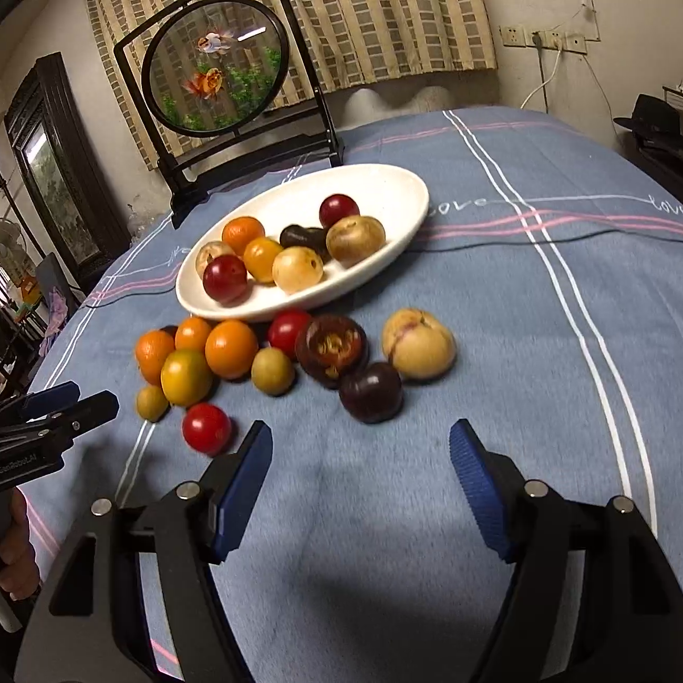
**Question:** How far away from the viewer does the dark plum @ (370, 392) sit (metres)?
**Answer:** approximately 0.153 metres

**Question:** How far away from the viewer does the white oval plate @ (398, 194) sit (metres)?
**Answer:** approximately 0.297 metres

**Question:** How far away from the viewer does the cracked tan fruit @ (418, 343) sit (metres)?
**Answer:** approximately 0.155 metres

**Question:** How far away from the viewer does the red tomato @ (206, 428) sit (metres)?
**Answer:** approximately 0.160 metres

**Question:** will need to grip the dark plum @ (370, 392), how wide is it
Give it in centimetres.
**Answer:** approximately 3.1 centimetres

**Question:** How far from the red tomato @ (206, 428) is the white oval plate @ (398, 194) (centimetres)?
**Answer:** approximately 26.8 centimetres

